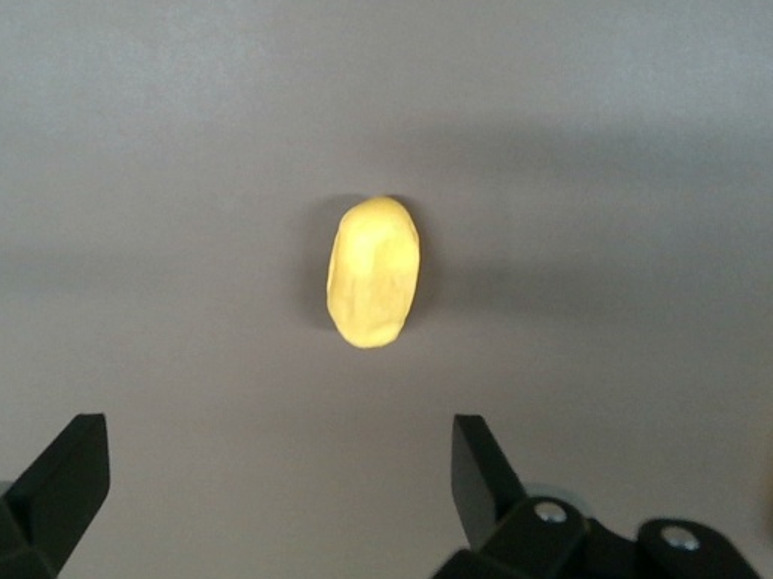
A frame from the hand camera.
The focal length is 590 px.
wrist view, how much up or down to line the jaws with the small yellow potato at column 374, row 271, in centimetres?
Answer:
2.6 up
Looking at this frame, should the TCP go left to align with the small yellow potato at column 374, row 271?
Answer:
no
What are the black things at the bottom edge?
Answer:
Gripper fingers
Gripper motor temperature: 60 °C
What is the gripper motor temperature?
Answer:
60 °C
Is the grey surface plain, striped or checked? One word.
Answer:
Plain
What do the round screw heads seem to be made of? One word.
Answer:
Metal
